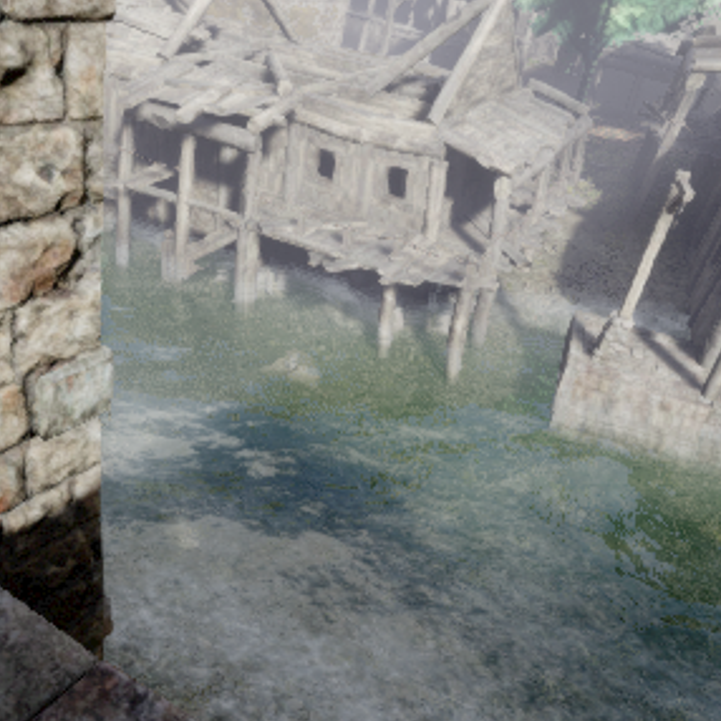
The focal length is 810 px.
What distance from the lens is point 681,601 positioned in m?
16.0

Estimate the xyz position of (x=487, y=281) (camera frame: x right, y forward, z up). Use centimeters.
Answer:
(347, 2364, 201)

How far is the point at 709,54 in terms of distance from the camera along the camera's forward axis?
3110cm

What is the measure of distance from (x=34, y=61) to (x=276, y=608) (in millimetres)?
12056

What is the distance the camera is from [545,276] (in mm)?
29238

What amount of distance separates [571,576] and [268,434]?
772cm

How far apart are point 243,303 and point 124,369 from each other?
5.46m

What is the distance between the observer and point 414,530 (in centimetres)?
1677

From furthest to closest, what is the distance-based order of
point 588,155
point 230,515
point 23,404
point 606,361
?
point 588,155 > point 606,361 > point 230,515 > point 23,404

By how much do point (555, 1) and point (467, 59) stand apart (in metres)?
18.4

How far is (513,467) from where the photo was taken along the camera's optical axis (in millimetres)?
19721

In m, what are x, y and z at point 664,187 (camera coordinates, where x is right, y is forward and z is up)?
(12.13, 35.38, 6.57)

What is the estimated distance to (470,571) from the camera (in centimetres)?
1577

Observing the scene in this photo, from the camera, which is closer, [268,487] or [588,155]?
[268,487]

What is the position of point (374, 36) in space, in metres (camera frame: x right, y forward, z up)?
(0.55, 53.82, 19.11)

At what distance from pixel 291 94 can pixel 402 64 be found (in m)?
3.78

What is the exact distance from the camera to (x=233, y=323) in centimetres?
2456

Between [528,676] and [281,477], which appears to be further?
[281,477]

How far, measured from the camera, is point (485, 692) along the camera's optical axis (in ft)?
41.9

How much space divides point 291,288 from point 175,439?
958 cm

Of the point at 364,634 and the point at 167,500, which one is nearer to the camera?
the point at 364,634

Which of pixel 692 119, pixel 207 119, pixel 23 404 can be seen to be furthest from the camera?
pixel 692 119

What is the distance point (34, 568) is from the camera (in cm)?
383
